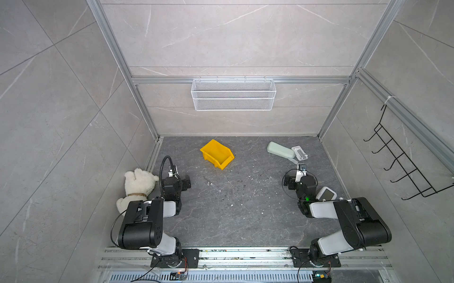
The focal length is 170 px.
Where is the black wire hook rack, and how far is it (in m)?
(424, 189), 0.594 m
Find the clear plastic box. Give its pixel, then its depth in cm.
(301, 155), 111.0 cm
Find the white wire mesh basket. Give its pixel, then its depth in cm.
(204, 97), 95.8 cm
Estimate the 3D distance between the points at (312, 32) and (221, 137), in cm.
76.5
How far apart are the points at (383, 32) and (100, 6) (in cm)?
121.0
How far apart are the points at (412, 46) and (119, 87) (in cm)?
127.1
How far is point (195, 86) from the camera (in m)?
0.943
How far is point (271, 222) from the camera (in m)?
0.851
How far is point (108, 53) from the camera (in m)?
0.802
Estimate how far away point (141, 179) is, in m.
0.901
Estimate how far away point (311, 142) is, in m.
1.209
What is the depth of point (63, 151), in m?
0.581
